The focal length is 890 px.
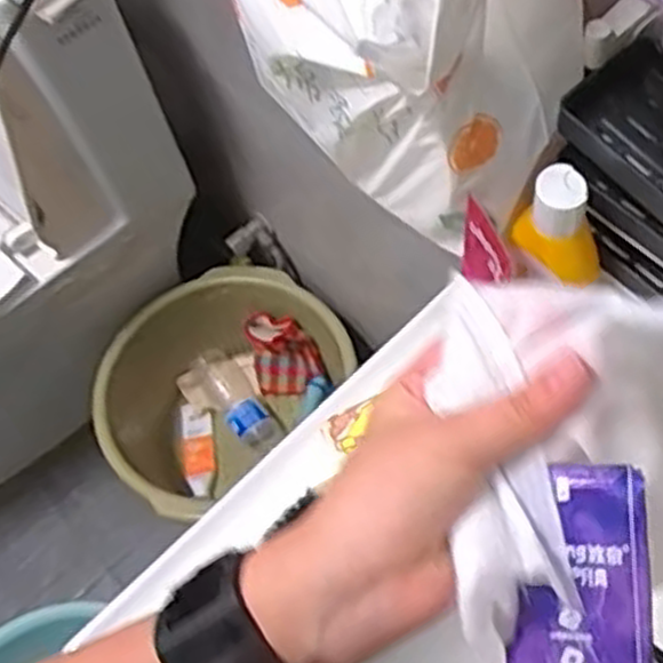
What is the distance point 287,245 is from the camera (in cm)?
140.4

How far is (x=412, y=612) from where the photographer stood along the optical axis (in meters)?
0.291

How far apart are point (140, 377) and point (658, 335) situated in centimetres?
129.1

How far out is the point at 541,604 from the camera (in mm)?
296

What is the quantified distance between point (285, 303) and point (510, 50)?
1.039 meters

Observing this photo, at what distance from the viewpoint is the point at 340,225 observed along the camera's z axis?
1369 millimetres

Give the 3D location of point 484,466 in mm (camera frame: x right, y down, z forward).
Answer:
(51, 45, 291)

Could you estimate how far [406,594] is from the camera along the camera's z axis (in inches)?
11.38

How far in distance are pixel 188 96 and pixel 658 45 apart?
0.798 metres

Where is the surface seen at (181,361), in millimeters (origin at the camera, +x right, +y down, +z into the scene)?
(-236, 50, 1510)

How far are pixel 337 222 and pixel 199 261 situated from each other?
220mm

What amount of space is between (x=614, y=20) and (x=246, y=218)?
91.7 cm

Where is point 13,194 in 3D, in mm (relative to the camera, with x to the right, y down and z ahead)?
(-418, -183, 1291)

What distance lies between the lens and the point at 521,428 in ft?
0.938

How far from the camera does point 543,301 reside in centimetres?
30.6

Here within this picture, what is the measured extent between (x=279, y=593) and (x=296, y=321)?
1138mm

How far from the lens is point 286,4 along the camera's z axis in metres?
0.529

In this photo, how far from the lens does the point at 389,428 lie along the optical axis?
0.313 meters
